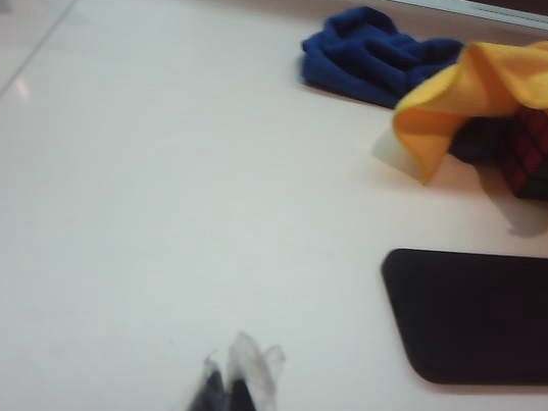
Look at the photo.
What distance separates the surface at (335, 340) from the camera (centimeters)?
Estimated at 23.2 cm.

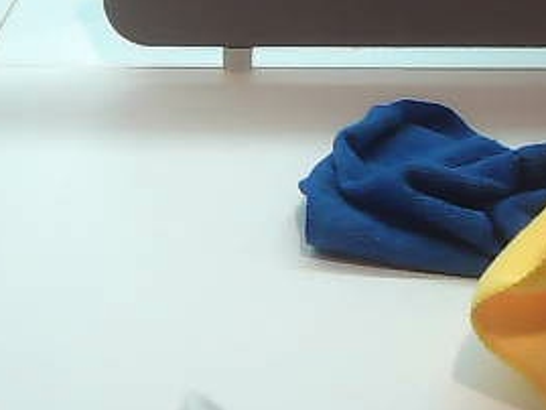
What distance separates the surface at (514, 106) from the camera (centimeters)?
Estimated at 66.7 cm.

